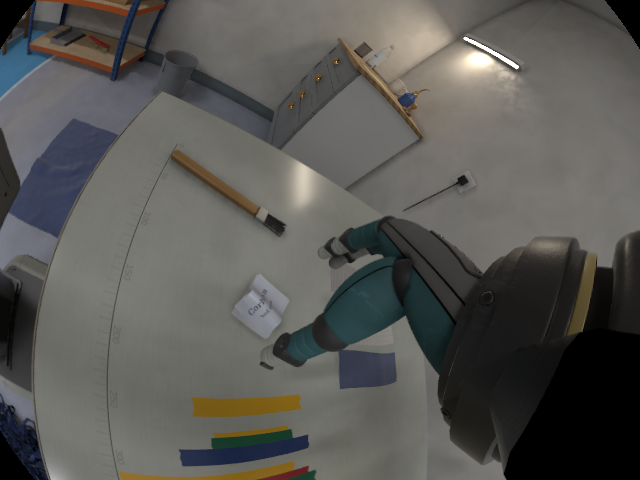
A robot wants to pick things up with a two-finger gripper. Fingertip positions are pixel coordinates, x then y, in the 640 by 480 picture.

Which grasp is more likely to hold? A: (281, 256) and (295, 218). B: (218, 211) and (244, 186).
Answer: B

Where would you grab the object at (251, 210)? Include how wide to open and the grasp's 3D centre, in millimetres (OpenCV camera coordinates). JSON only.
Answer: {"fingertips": [[221, 205], [233, 185]], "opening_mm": 33, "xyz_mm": [-98, -48, 223]}

